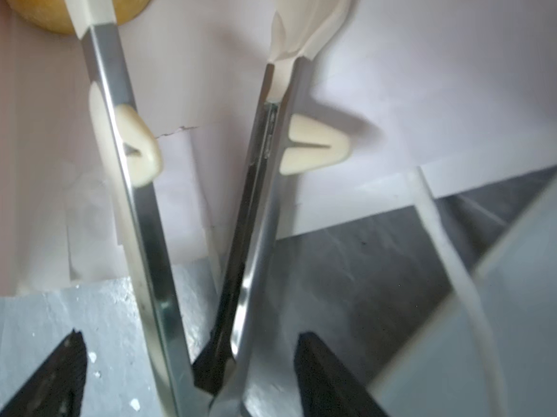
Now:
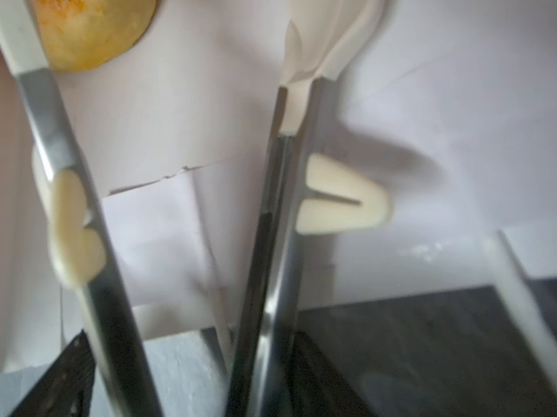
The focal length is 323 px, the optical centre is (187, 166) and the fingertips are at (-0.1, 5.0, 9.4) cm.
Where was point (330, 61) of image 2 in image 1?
[310, 45]
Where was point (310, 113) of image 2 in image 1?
[292, 84]
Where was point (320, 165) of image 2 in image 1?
[299, 122]
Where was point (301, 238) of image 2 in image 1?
[282, 178]
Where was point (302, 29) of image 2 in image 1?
[286, 19]
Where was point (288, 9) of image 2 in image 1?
[274, 2]
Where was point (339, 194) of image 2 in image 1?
[313, 142]
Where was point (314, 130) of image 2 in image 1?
[295, 98]
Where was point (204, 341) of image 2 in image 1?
[197, 271]
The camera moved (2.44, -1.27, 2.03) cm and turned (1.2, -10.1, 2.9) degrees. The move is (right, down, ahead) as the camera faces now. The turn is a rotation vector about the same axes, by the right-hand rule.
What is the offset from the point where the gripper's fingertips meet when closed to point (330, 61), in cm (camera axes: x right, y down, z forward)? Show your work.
Match in image 1: (310, 45)
Lens distortion: small
Corrected for the turn = (310, 45) rotated by (-1.2, 10.1, -2.9) degrees = (372, 34)
Parallax in x = 372 − 330 = 42 px
Pixels from centre = 372 − 187 = 185 px
Depth = (focal length × move right − pixels from centre × move ahead) ÷ parallax = (323 × 2.44 − 185 × 2.03) ÷ 42 = (788.12 − 375.55) ÷ 42 = 412.57 ÷ 42 = 9.8 cm
Right of the camera ≈ 4.3 cm
Down from the camera ≈ -3.0 cm
From the fingertips = (right, down, depth) − fingertips = (4.3, -3.0, 9.8) − (-0.1, 5.0, 9.4) = (4.4, -8.0, 0.4) cm
Between the fingers? no
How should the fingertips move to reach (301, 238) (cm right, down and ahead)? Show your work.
Match in image 1: (282, 178)
Lens distortion: small
Corrected for the turn = (282, 178) rotated by (-1.2, 10.1, -2.9) degrees = (349, 179)
Parallax in y = 179 − 238 = -59 px
Pixels from centre = 179 − 166 = 13 px
Depth = (focal length × move down − pixels from centre × move ahead) ÷ parallax = (323 × (-1.27) − 13 × 2.03) ÷ (-59) = (-410.21 − 26.39) ÷ (-59) = -436.6 ÷ (-59) = 7.4 cm
Right of the camera = (x − centre x) × depth ÷ focal length = (301 − 187) × 7.4 ÷ 323 = 2.6 cm
Down from the camera = (y − centre y) × depth ÷ focal length = (238 − 166) × 7.4 ÷ 323 = 1.6 cm
From the fingertips = (right, down, depth) − fingertips = (2.6, 1.6, 7.4) − (-0.1, 5.0, 9.4) = (2.7, -3.4, -2.0) cm
Between the fingers? no
